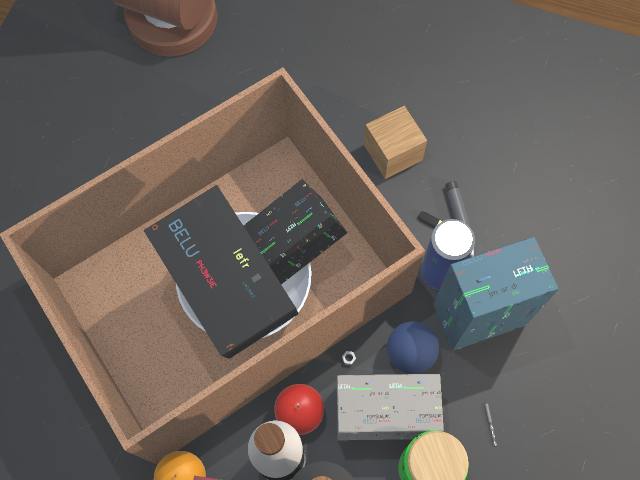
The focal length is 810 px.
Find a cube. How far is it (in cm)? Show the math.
Position in the image: (394, 142)
Endpoints: (382, 116), (407, 167)
Size in the image = √((407 - 382)² + (167 - 116)²) = 57 px
Physical size ≈ 8.2 cm
Distance = focal length · physical size / size in the image = 810 · 8.2 / 57 = 116.5 cm
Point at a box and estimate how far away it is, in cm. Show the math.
Position in the image: (388, 406)
Endpoints: (337, 406), (441, 406)
Size in the image = 441 - 337 = 104 px
Physical size ≈ 12.4 cm
Distance = focal length · physical size / size in the image = 810 · 12.4 / 104 = 96.6 cm
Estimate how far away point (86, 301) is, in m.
1.093
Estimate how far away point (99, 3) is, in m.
1.266
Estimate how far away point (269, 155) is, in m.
1.167
